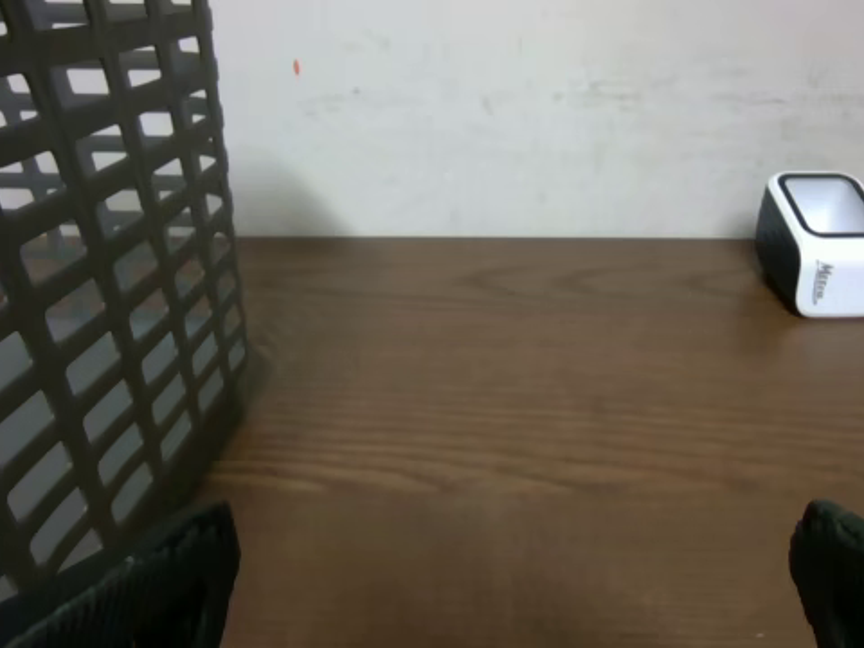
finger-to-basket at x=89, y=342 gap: 0.190 meters
